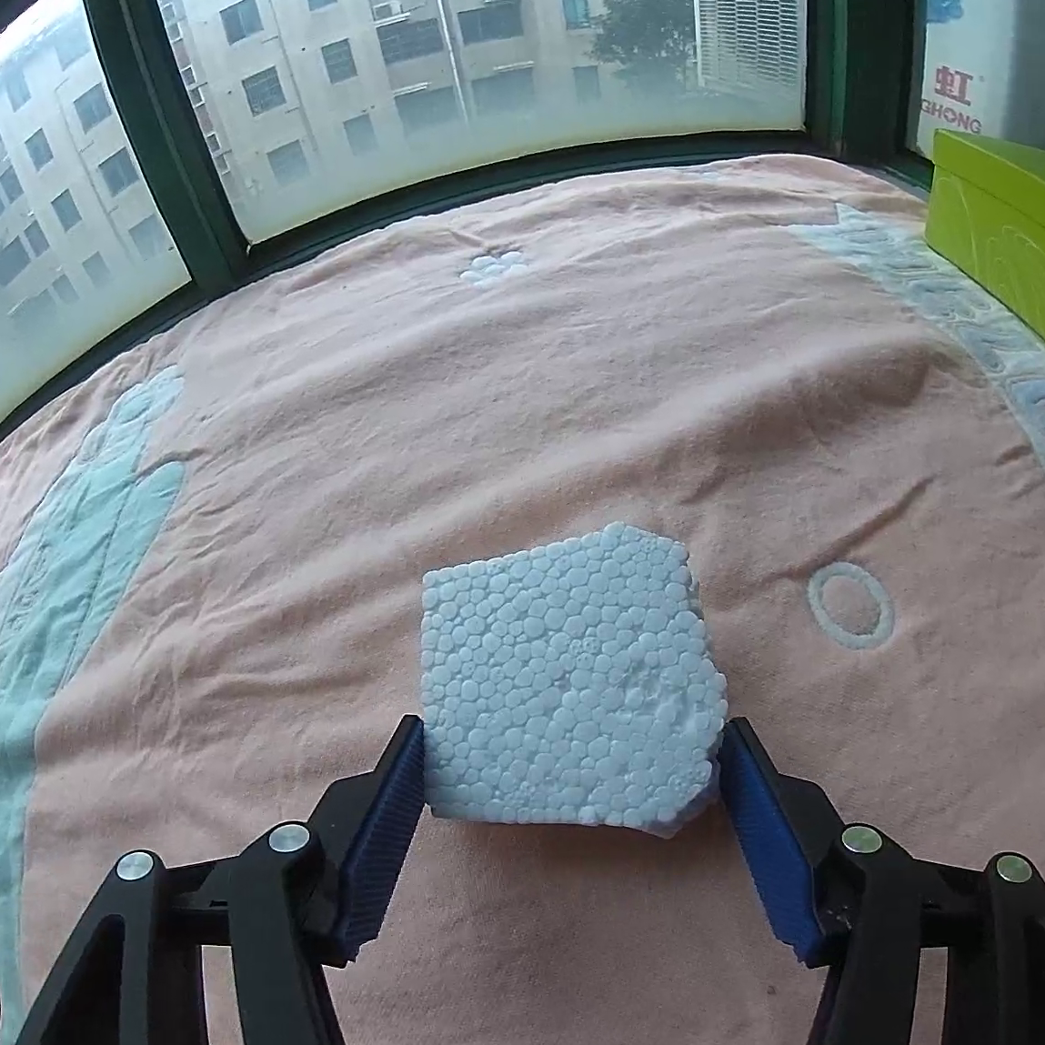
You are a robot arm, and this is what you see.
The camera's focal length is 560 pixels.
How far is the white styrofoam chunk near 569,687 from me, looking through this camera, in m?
0.110 m

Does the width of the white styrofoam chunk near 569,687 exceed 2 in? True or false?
true

